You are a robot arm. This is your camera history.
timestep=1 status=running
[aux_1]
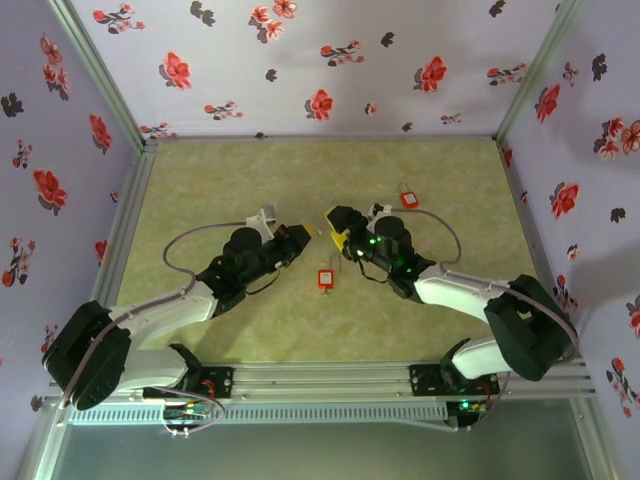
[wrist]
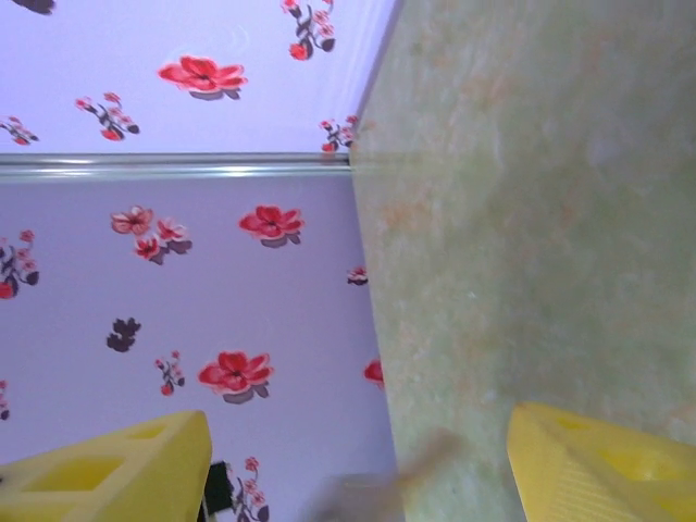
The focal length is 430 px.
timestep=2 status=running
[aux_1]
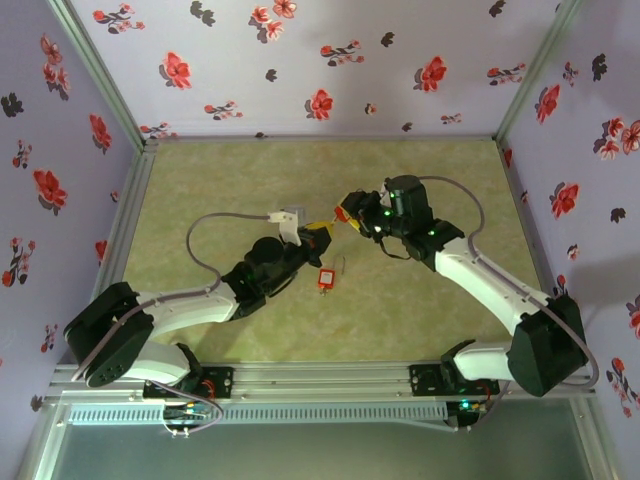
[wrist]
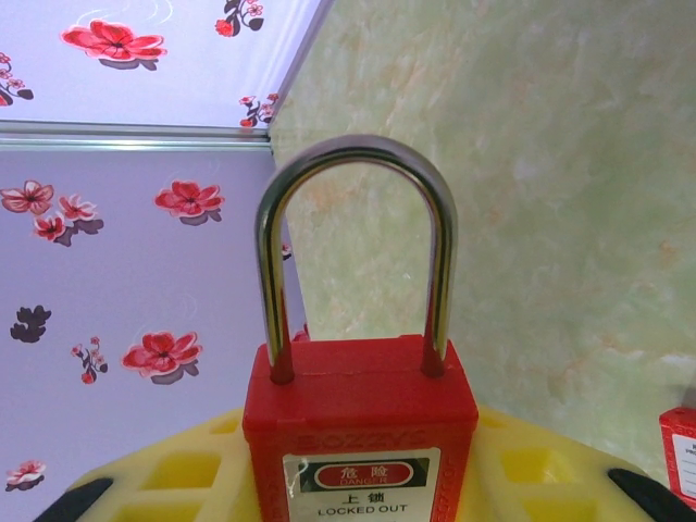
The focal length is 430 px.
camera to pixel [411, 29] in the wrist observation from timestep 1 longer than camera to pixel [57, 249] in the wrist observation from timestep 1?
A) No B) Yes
A

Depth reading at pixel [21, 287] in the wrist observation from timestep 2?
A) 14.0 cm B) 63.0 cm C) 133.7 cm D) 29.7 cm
B

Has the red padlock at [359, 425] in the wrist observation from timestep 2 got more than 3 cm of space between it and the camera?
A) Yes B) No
A

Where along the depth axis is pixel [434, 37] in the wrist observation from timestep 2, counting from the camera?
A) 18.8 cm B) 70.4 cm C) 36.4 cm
C

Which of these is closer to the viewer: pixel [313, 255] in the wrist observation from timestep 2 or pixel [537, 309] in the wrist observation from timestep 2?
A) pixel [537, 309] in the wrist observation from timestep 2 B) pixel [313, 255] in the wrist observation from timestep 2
A

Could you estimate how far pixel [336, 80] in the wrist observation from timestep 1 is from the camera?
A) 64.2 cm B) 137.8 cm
A

